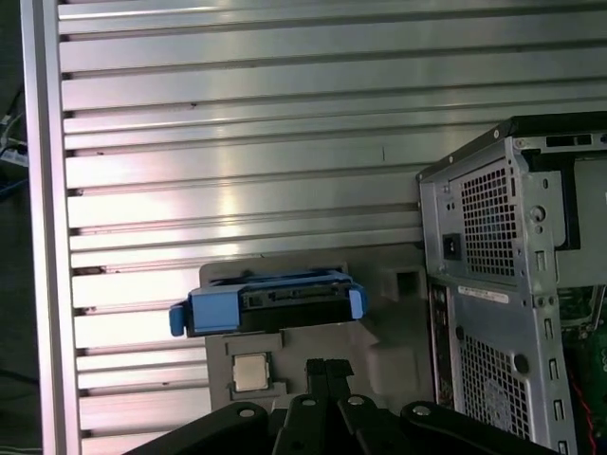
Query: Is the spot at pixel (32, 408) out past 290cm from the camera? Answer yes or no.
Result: No.
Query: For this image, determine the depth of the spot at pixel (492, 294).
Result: Looks like 24.9cm.
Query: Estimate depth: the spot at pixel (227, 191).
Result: About 38.0cm from the camera.
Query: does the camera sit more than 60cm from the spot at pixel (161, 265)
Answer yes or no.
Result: No.
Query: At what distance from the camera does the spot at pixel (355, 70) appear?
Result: About 38.8cm from the camera.
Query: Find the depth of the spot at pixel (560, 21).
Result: I'd estimate 39.6cm.
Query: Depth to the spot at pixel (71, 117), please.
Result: Roughly 38.1cm.
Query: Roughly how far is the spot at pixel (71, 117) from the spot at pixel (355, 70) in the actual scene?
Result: I get 29.5cm.
